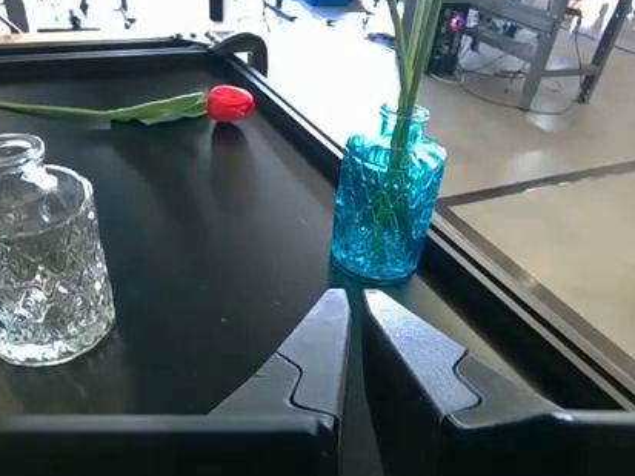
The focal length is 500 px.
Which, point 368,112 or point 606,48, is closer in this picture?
point 368,112

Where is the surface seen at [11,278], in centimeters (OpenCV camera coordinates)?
(-13.5, 1.8, 21.8)

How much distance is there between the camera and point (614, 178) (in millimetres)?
2369

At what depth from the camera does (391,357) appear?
0.079 meters

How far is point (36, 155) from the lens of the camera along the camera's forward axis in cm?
21.6

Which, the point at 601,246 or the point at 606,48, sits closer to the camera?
the point at 601,246

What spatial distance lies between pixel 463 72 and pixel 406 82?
11.096 ft

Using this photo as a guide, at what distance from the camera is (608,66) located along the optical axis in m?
3.867

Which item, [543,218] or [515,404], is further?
[543,218]

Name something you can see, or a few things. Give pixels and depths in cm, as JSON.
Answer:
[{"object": "blue vase", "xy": [389, 203], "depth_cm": 30.0}]

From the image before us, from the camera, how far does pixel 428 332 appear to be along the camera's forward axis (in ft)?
0.271

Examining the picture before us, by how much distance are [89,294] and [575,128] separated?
3.093m

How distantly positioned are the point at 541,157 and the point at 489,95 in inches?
30.45

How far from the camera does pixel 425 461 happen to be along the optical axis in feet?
0.218

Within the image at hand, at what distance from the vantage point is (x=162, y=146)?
17.98 inches

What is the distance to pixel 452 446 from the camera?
0.057m

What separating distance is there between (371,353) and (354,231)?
22.7 cm

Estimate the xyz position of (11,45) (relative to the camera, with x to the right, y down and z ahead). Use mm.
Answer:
(-360, -227, 578)
